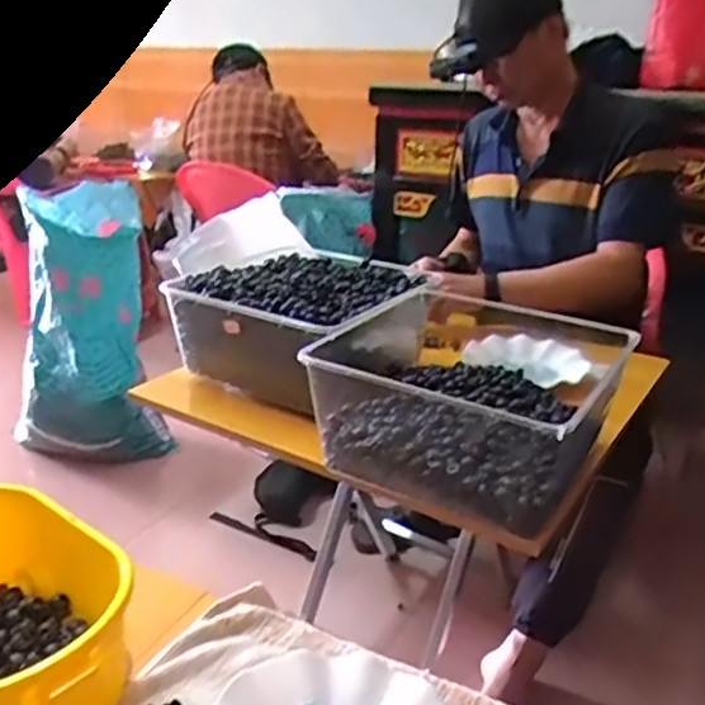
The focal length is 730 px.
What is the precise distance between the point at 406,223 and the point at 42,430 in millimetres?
1066

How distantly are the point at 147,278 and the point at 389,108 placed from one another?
136.3cm

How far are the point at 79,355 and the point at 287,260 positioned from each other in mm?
715

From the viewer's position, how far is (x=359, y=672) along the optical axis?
20.58 inches

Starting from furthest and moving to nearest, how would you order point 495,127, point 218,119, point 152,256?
point 152,256
point 218,119
point 495,127

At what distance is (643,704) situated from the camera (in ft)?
4.35

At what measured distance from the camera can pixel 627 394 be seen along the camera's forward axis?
110.9 centimetres

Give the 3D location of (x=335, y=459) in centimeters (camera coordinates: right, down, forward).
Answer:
(-1.9, 12.1, 82.1)

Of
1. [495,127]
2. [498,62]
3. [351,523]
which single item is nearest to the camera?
[498,62]

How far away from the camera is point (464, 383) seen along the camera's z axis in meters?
0.86

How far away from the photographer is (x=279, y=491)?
1.59 meters

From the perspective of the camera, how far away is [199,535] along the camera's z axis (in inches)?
70.65

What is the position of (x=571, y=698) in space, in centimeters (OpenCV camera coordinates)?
(40.7, 64.3, 135.9)

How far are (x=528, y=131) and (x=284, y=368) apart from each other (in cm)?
70.6

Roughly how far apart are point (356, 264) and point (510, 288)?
31.1 centimetres

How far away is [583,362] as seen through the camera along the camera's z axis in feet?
3.67

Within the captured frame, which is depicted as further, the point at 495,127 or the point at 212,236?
the point at 212,236

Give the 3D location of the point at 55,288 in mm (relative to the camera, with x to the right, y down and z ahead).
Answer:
(-648, -140, 1583)

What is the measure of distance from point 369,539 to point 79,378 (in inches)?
29.51

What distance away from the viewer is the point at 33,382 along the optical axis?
1720 millimetres

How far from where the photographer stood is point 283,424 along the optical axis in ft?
3.12

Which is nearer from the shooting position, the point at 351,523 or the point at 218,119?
the point at 351,523

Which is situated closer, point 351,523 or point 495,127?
point 495,127
